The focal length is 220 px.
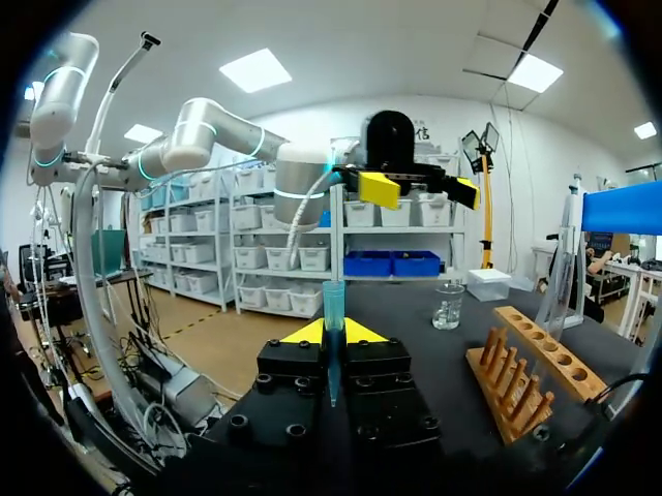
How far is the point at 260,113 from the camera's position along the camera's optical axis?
2630 millimetres

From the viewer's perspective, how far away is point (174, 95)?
167.7 cm

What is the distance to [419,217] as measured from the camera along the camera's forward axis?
1.89m

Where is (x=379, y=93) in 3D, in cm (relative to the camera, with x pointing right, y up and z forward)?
(54.6, 184.6, 223.8)

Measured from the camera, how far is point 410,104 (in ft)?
7.17

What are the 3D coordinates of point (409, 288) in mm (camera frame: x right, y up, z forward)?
(243, -157, 681)

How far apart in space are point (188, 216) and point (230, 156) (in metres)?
1.04

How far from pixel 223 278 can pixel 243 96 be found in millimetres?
2339

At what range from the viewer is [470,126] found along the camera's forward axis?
2.03m

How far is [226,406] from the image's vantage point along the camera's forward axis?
32.76 inches

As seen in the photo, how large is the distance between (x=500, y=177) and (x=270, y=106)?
121.57 inches

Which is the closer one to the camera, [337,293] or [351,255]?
[337,293]

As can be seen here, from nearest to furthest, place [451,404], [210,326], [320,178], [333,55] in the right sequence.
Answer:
1. [451,404]
2. [320,178]
3. [333,55]
4. [210,326]

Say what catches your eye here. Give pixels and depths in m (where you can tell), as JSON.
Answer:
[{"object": "beaker", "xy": [448, 306]}, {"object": "slim test tube", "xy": [332, 300], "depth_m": 0.108}]

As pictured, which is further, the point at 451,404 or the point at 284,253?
the point at 284,253

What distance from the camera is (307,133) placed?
249.9 cm

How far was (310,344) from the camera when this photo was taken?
89 mm

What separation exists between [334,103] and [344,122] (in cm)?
33.3
